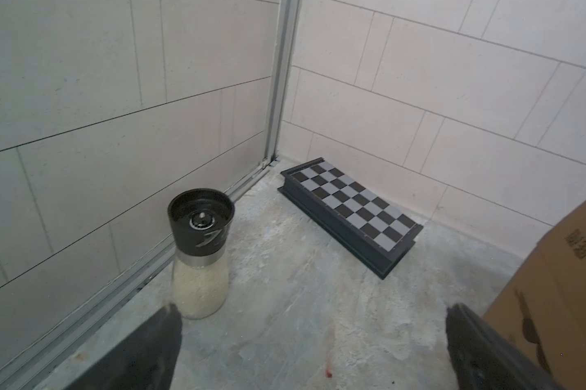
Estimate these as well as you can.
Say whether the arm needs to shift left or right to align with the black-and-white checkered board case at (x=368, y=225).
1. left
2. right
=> 2.
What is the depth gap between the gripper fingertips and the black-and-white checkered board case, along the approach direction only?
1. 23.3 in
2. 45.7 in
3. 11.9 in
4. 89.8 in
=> 3.
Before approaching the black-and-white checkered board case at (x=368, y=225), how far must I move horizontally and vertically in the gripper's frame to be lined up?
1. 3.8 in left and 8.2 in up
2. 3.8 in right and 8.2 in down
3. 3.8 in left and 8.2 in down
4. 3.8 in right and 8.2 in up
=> 2.
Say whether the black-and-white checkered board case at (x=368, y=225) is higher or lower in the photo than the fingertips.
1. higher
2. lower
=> 1.
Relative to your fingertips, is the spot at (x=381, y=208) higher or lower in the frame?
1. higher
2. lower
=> 1.
